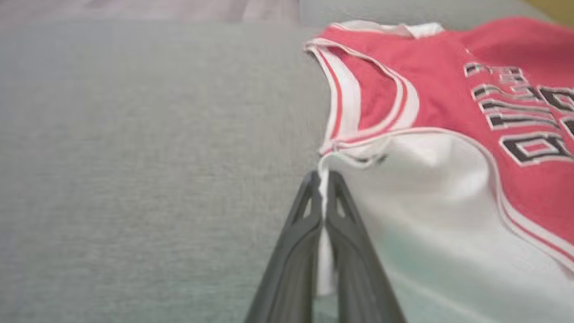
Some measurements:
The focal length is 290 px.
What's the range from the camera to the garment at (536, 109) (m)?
0.192 meters
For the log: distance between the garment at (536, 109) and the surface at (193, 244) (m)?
0.245 meters
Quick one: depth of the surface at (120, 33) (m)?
0.303 meters
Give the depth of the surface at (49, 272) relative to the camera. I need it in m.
0.128 meters
